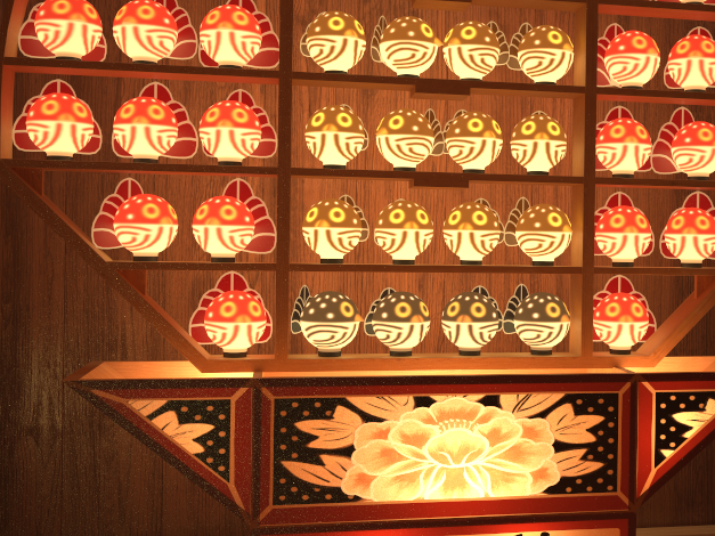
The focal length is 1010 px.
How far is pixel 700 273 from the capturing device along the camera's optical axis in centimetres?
243

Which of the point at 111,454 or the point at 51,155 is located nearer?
the point at 51,155

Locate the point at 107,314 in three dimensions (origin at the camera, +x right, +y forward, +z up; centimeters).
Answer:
(-69, 295, -13)

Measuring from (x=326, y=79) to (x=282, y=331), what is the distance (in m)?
0.59

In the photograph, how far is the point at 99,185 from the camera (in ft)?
9.63

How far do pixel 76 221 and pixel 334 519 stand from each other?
1.20 meters

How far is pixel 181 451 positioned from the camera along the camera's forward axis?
222 centimetres

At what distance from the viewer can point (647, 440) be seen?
2.30m

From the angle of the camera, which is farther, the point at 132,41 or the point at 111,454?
the point at 111,454

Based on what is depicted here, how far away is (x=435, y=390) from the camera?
7.41ft

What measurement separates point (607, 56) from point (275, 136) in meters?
0.84

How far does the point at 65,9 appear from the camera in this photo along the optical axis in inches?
90.3

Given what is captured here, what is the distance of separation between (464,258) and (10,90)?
1091mm

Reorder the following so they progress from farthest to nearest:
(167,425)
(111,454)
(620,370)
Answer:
(111,454)
(620,370)
(167,425)

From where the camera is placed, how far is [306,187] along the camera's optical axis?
2977 mm

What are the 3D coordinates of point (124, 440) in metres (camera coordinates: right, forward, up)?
(-0.64, 2.96, -0.48)

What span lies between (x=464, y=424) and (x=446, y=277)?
2.68 feet

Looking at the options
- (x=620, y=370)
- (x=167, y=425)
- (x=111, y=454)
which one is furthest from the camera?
(x=111, y=454)

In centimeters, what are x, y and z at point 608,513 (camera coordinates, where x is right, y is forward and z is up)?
(58, 230, -57)

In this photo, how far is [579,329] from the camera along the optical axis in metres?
2.42

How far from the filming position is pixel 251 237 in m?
2.39

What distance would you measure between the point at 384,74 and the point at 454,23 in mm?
263

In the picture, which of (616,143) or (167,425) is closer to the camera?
(167,425)
